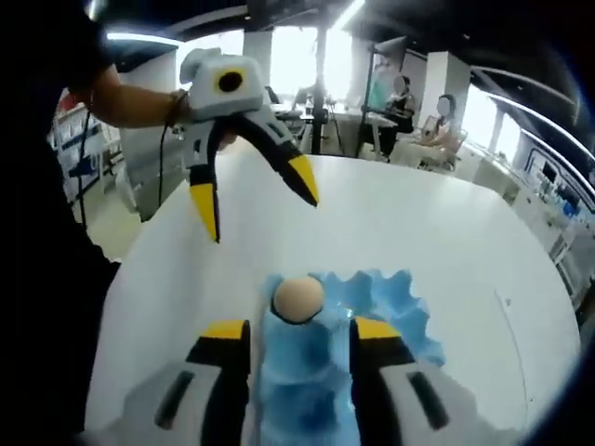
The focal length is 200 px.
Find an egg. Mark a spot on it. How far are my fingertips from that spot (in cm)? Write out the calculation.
Where the fingertips would meet: at (316, 308), depth ≈ 12.8 cm
Egg: at (297, 299), depth ≈ 13.9 cm
Ahead = object depth - fingertip depth = 13.9 - 12.8 = 1.1 cm
Right of the fingertips ≈ -1.3 cm
Down from the fingertips ≈ -0.3 cm
Straight-line distance = √(ahead² + right² + down²) = √(1.1² + (-1.3)² + (-0.3)²) = 1.7 cm
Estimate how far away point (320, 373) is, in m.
0.102
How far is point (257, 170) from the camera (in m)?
0.415
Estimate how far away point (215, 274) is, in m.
0.201
